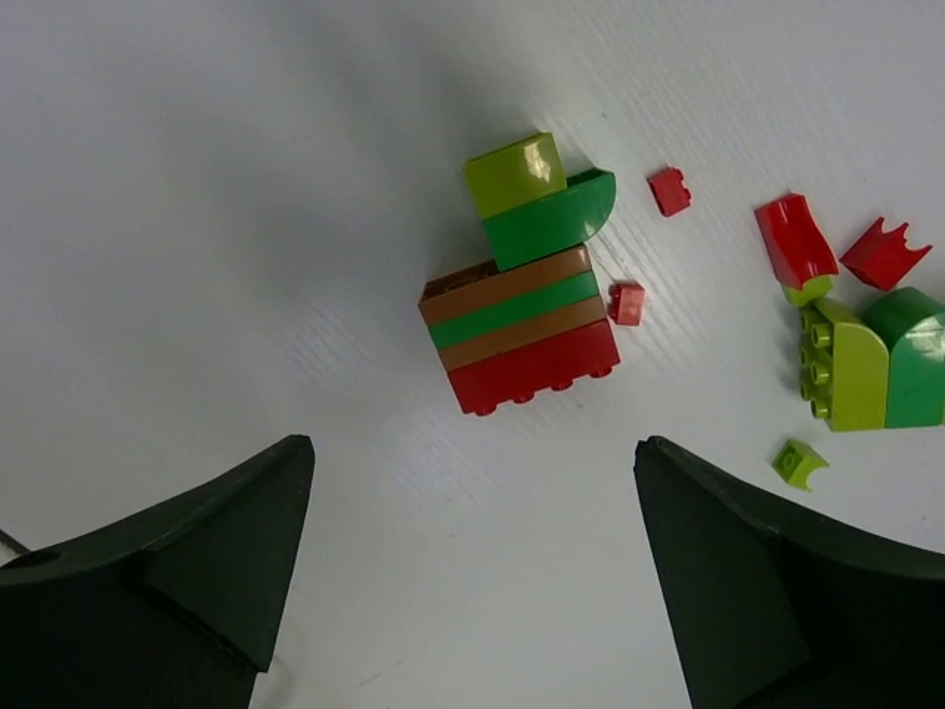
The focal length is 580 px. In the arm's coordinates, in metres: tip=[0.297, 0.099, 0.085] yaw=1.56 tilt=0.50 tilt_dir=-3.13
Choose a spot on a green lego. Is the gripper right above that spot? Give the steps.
Green lego: pixel (907, 318)
Where the gripper would land: (475, 351)
Error right in the picture ≈ 0.164 m
Error up in the picture ≈ 0.011 m
Picture right, in the arm's axes = (cos(yaw), sin(yaw)) = (cos(1.56), sin(1.56)) = (0.011, 1.000)
Picture up, in the arm's axes = (-sin(yaw), cos(yaw)) = (-1.000, 0.011)
Move = error right × picture right + error up × picture up = 0.164 × (0.011, 1.000) + 0.011 × (-1.000, 0.011) = (-0.009, 0.164) m
Target = tip + move = (0.297, 0.099) + (-0.009, 0.164) = (0.288, 0.263) m
Distance to move = √((-0.009)² + 0.164²) = 0.164 m
Lined up (within 0.02 m)? 0.164 ≥ 0.02, so no
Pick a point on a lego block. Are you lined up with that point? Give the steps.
Lego block: pixel (520, 173)
Where the gripper would land: (475, 351)
Error right in the picture ≈ 0.015 m
Error up in the picture ≈ 0.063 m
Picture right, in the arm's axes = (cos(yaw), sin(yaw)) = (cos(1.56), sin(1.56)) = (0.011, 1.000)
Picture up, in the arm's axes = (-sin(yaw), cos(yaw)) = (-1.000, 0.011)
Move = error right × picture right + error up × picture up = 0.015 × (0.011, 1.000) + 0.063 × (-1.000, 0.011) = (-0.063, 0.016) m
Target = tip + move = (0.297, 0.099) + (-0.063, 0.016) = (0.234, 0.115) m
Distance to move = √((-0.063)² + 0.016²) = 0.065 m
Lined up (within 0.02 m)? 0.065 ≥ 0.02, so no
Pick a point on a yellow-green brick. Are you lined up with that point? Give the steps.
Yellow-green brick: pixel (845, 358)
Where the gripper would land: (475, 351)
Error right in the picture ≈ 0.141 m
Error up in the picture ≈ -0.004 m
Picture right, in the arm's axes = (cos(yaw), sin(yaw)) = (cos(1.56), sin(1.56)) = (0.011, 1.000)
Picture up, in the arm's axes = (-sin(yaw), cos(yaw)) = (-1.000, 0.011)
Move = error right × picture right + error up × picture up = 0.141 × (0.011, 1.000) + (-0.004) × (-1.000, 0.011) = (0.006, 0.141) m
Target = tip + move = (0.297, 0.099) + (0.006, 0.141) = (0.303, 0.240) m
Distance to move = √(0.006² + 0.141²) = 0.141 m
Lined up (within 0.02 m)? 0.141 ≥ 0.02, so no
